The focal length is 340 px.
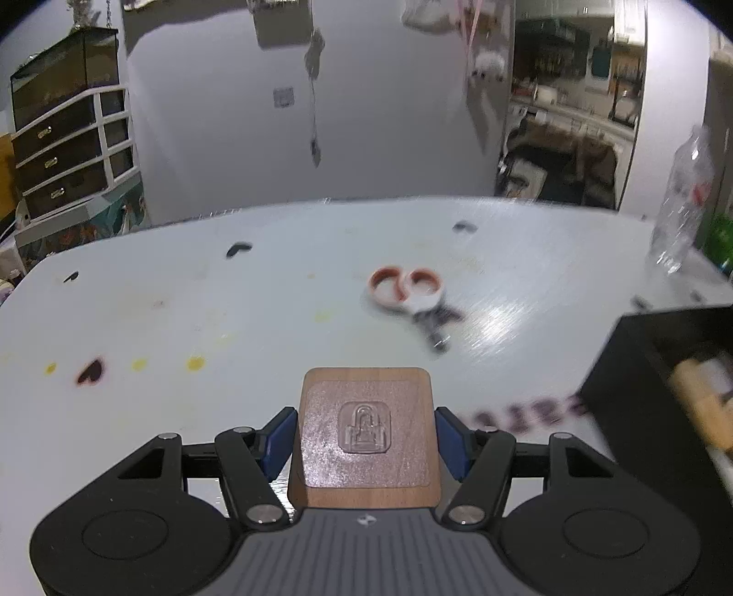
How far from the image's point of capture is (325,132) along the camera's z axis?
84.1cm

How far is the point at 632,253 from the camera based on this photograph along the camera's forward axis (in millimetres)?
367

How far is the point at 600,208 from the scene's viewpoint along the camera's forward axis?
0.92 m

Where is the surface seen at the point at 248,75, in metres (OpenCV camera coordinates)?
(-0.317, -0.700, 0.687)

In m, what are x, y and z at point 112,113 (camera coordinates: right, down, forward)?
(-0.677, -0.593, 0.573)

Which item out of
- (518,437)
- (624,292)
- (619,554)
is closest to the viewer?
(619,554)

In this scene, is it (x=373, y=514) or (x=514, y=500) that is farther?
(x=514, y=500)

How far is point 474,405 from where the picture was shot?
0.650 feet

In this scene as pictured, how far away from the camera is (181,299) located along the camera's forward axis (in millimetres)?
278

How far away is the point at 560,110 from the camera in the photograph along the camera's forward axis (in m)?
1.70

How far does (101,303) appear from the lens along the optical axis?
0.28 metres

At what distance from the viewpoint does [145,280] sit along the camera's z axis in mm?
304

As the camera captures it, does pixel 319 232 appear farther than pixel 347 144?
No

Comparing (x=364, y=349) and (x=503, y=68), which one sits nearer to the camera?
(x=364, y=349)

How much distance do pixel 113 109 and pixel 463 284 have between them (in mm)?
988

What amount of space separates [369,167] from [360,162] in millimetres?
31

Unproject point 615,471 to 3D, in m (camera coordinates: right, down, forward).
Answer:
(0.064, 0.035, 0.065)

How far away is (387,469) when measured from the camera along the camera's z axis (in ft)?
0.38

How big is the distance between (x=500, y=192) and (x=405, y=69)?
0.51m

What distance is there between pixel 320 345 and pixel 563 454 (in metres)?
0.18

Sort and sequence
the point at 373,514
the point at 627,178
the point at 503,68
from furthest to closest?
the point at 627,178
the point at 503,68
the point at 373,514

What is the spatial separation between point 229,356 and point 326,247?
16.3 cm

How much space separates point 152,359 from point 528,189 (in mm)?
1071
